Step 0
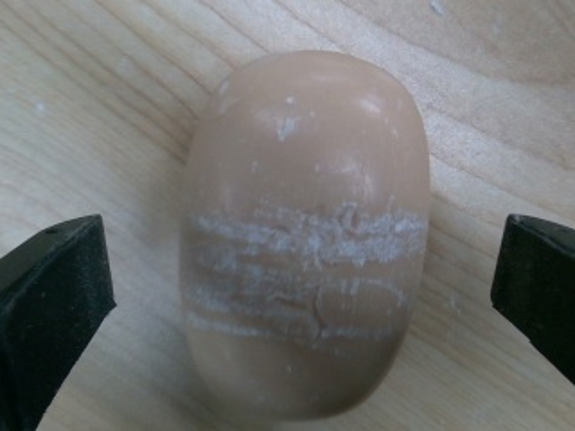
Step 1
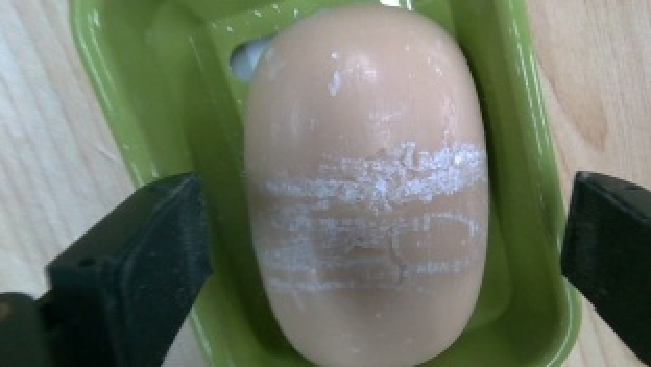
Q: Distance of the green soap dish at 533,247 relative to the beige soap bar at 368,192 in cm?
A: About 5.0 cm.
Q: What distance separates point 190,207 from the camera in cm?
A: About 8.2 cm.
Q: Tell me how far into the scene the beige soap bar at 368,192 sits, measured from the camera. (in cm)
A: About 8.3 cm.
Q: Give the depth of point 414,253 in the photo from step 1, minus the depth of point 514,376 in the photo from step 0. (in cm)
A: -3.5 cm.
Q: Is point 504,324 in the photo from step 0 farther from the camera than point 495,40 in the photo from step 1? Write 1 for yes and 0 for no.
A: 1
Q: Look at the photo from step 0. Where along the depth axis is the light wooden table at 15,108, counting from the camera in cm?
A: About 9.9 cm.
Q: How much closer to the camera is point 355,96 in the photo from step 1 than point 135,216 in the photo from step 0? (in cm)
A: 2.6 cm.
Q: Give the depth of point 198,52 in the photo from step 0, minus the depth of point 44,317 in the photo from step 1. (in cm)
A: 3.6 cm.
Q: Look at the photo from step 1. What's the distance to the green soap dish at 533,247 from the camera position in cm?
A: About 10.6 cm.
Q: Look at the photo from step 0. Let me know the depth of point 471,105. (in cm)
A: About 10.2 cm.
